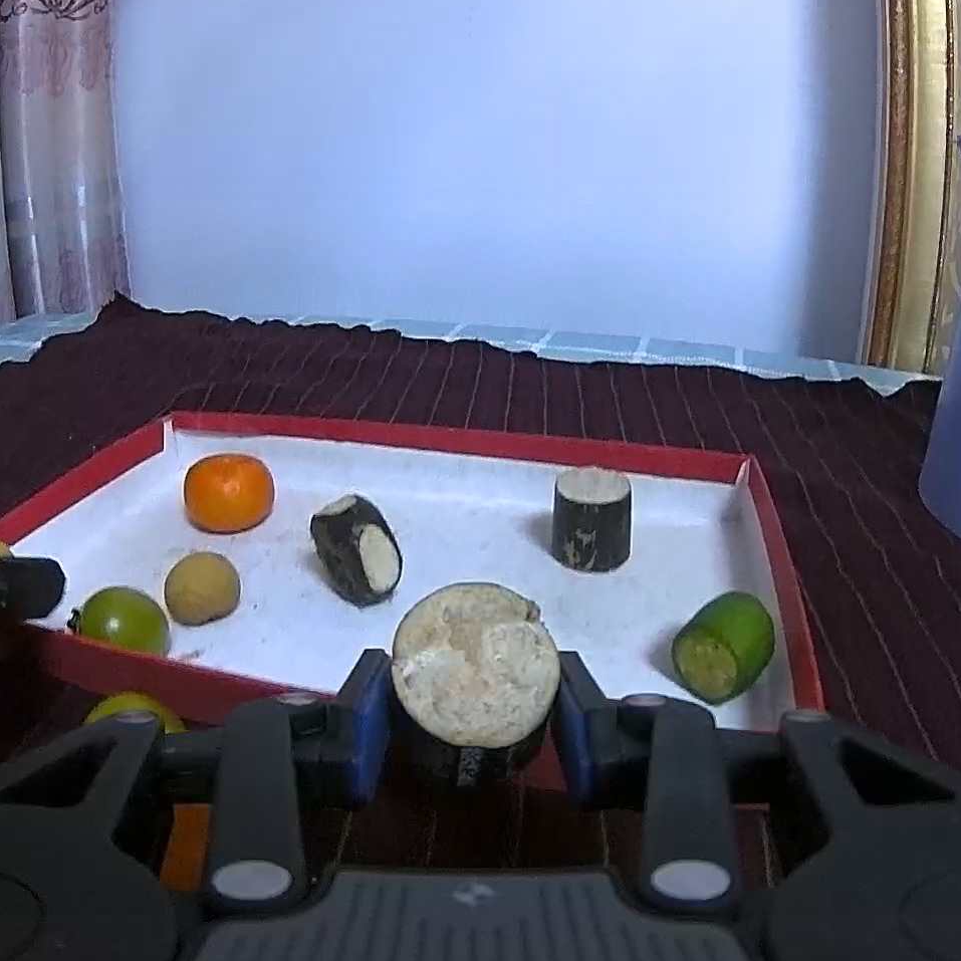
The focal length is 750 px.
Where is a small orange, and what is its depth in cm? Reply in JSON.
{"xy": [226, 487], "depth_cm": 33.5}
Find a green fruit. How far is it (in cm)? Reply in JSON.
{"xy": [126, 619], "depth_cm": 23.6}
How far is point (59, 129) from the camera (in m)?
1.08
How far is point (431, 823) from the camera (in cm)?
19.5
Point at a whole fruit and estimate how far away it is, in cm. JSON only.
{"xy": [204, 582], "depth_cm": 27.2}
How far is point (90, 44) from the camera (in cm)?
106.1
